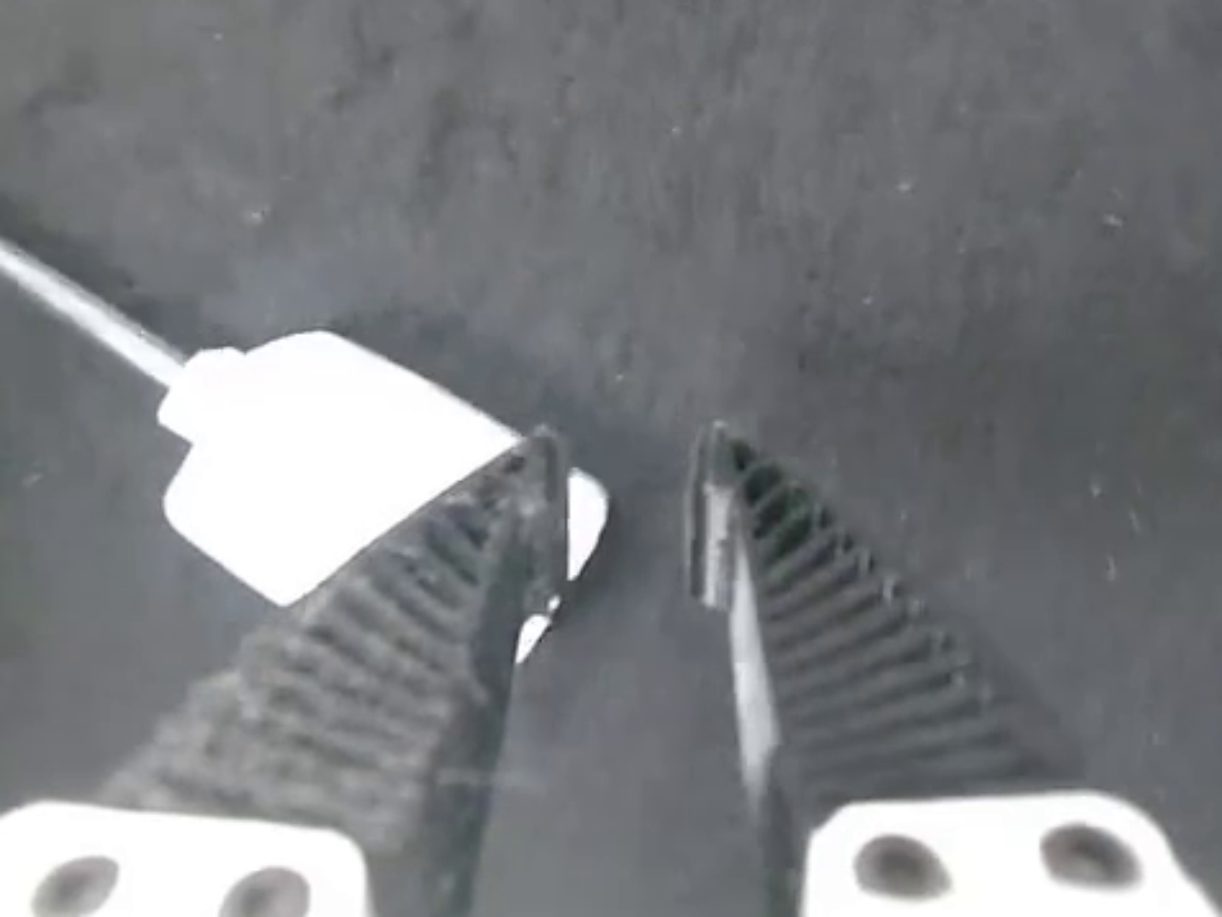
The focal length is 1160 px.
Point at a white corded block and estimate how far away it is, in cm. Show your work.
Location: (319, 443)
Edges: (177, 527), (400, 367)
Size in pixels = sqrt((400 - 177)**2 + (527 - 367)**2) = 274 px
Real size ~ 3.4 cm
Distance from the camera = focal length * real size / size in pixels = 1160 * 3.4 / 274 = 14.4 cm
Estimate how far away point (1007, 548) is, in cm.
16.1
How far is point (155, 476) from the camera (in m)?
0.163
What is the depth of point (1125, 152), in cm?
15.4
